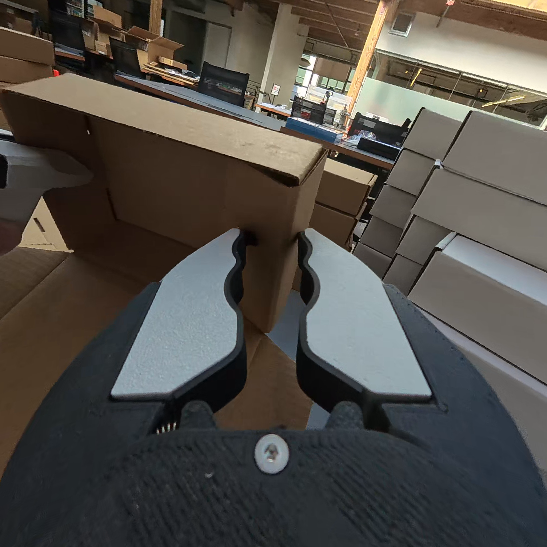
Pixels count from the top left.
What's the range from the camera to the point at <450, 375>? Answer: Around 6.9 centimeters.
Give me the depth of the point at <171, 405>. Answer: Around 6.5 centimeters.
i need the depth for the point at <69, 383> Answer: Around 6.7 centimeters.
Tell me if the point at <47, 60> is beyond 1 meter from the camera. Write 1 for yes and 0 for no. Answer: 0
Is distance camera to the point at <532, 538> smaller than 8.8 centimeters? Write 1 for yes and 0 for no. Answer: 1
